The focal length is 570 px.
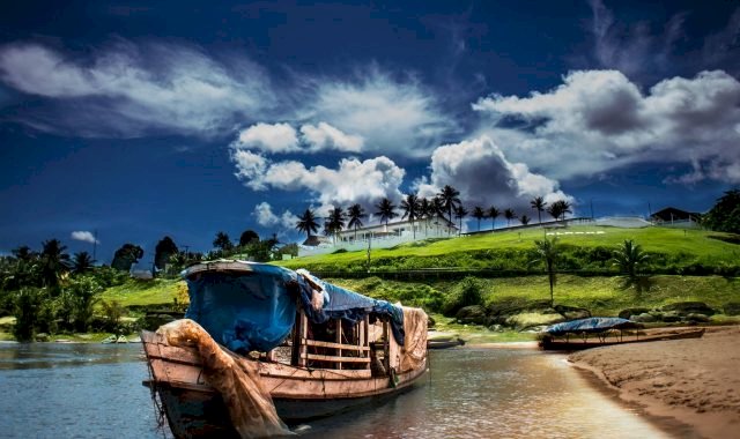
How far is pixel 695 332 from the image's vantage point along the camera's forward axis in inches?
1540

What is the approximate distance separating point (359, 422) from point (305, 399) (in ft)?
7.43

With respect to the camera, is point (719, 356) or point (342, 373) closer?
point (342, 373)

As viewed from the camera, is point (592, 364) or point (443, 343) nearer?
point (592, 364)

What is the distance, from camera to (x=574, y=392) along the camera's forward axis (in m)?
21.6

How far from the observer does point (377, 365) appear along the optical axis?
22.6 metres

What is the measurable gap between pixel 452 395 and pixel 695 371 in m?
8.62

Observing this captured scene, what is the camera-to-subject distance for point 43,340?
62.3m

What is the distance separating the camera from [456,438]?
47.0 ft

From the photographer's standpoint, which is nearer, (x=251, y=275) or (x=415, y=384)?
(x=251, y=275)

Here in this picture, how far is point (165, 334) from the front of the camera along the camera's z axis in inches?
487

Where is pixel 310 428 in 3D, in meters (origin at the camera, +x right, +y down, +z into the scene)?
(-1.66, 5.80, 15.80)

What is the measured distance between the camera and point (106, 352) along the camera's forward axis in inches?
1896

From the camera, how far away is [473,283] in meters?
67.9

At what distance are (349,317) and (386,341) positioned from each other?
448 cm

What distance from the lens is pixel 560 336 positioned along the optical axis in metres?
45.0

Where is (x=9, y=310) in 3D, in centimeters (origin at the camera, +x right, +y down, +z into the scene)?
(-4632, 1167, 7312)

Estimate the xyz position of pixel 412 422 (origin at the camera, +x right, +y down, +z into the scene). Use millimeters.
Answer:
(1259, 6055, 16969)

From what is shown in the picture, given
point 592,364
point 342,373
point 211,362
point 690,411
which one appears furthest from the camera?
point 592,364

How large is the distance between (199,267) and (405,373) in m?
11.8

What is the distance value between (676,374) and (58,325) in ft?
219

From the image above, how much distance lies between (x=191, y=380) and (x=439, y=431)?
6.82 metres

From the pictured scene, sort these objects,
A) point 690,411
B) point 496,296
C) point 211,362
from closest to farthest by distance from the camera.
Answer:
point 211,362, point 690,411, point 496,296
